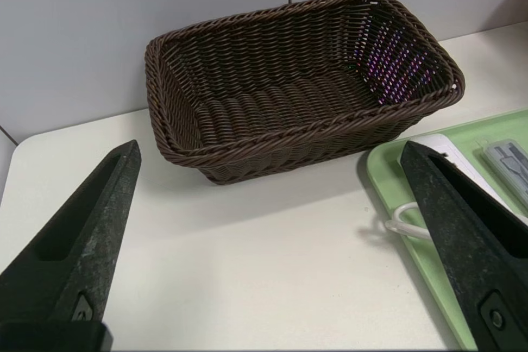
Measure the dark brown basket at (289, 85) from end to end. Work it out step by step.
Real span ≈ 29.7 cm
Edges: (151, 117), (446, 52)
Span in pixels = √((446 − 151)² + (117 − 52)²) = 302 px
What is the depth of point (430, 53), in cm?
35.1
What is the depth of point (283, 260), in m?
0.341
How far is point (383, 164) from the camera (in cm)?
38.6
